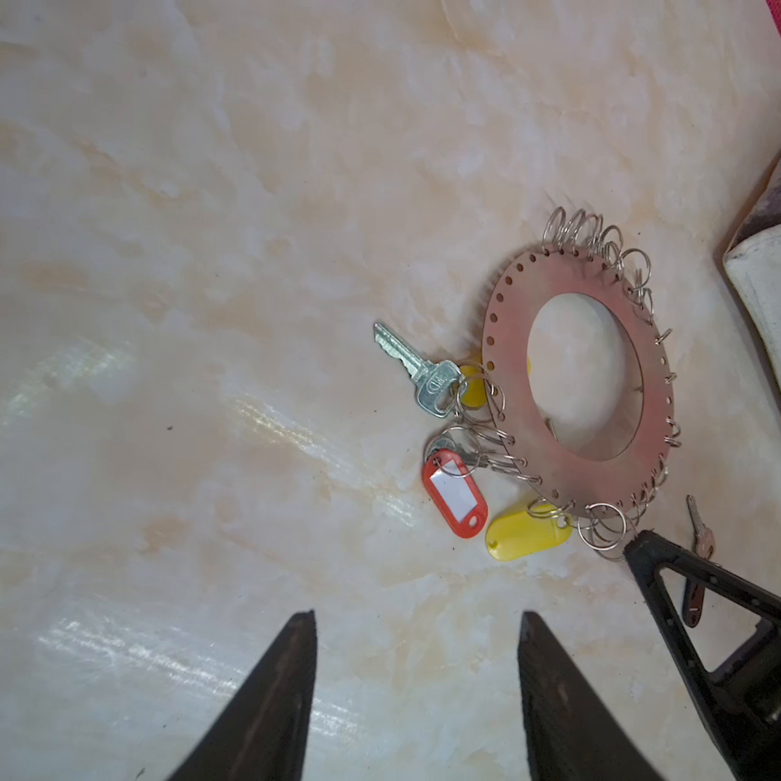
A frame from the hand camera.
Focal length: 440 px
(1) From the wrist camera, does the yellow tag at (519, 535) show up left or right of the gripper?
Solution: Right.
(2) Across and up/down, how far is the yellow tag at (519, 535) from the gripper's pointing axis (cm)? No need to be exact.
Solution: 6 cm to the right, 9 cm down.
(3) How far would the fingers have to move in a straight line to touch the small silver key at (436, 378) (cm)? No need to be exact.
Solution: Approx. 13 cm.
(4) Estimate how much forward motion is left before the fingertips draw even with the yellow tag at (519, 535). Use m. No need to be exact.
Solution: Approx. 0.11 m.
